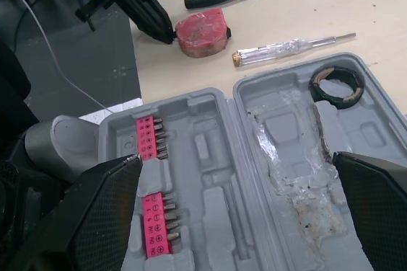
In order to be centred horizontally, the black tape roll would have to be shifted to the left.
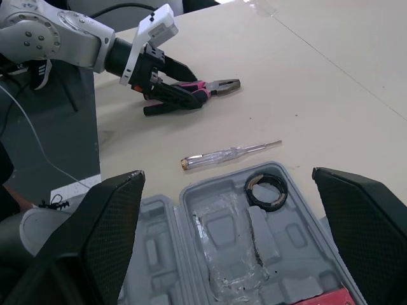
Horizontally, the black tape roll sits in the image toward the right.
